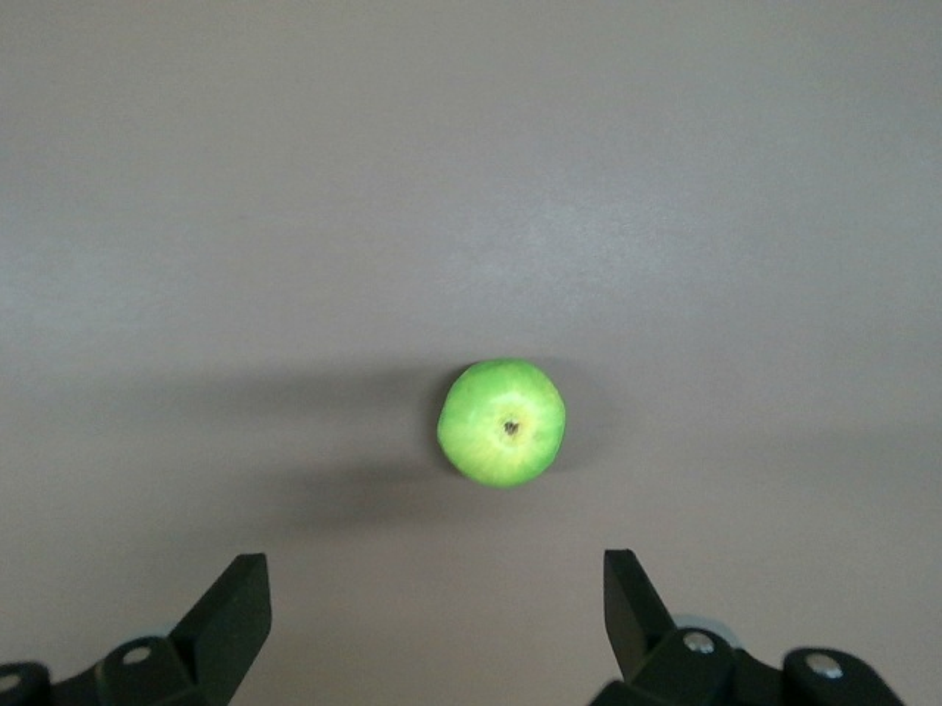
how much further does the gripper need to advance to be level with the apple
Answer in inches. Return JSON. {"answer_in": 6.8}
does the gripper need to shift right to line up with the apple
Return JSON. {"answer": true}
